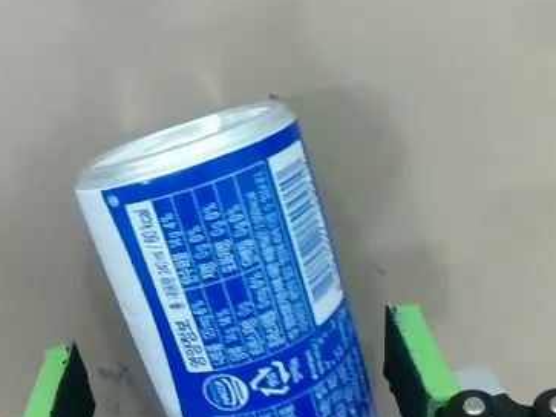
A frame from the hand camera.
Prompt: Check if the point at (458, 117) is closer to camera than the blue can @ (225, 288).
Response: No

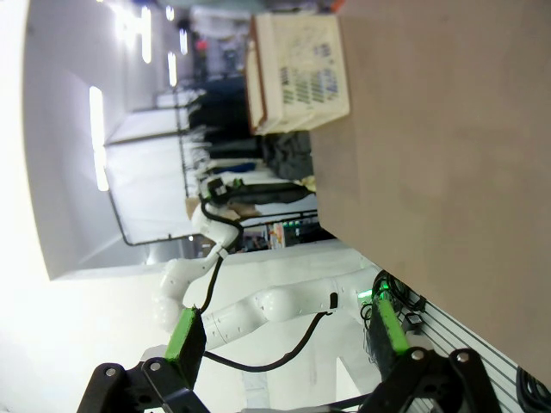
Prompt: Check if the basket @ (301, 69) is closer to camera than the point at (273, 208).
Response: Yes

